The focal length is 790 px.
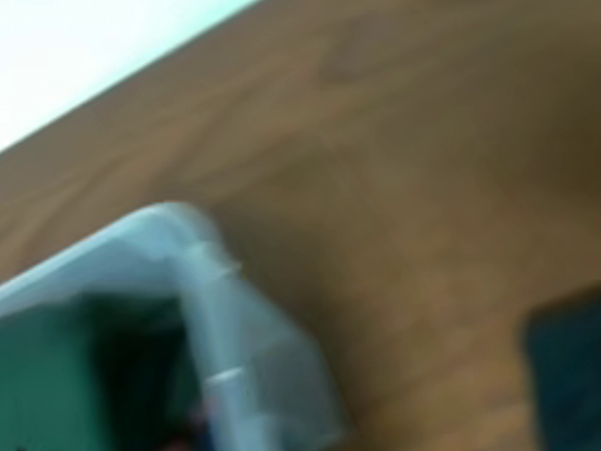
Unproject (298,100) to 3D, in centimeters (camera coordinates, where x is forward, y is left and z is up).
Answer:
(51.9, -0.1, 8.1)

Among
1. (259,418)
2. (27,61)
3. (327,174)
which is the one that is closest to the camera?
(259,418)

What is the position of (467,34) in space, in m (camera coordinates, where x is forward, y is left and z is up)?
(0.476, -0.103, 0.118)

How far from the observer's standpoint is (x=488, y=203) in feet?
1.396

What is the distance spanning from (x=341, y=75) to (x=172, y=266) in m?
0.201

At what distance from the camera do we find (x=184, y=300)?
379 millimetres

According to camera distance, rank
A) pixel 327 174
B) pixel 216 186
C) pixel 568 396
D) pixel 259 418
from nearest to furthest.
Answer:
1. pixel 259 418
2. pixel 568 396
3. pixel 327 174
4. pixel 216 186

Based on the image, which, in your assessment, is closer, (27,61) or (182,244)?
(182,244)

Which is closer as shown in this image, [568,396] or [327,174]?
[568,396]

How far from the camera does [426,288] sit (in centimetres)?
42.5

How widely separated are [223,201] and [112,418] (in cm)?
22.4

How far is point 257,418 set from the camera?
292 millimetres

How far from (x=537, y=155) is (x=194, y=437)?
0.235 m

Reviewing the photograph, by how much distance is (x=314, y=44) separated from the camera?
1.742 ft

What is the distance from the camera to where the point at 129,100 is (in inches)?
23.28

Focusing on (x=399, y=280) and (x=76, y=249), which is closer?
(x=76, y=249)

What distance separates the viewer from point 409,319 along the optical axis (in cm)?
42.3

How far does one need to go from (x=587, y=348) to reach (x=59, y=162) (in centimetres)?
40.4

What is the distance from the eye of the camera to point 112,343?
33.6 centimetres

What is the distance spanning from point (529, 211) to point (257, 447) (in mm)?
207

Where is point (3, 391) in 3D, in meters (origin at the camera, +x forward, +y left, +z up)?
(0.346, 0.117, -0.068)

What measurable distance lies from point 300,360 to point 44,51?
0.971 feet

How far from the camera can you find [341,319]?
443 mm
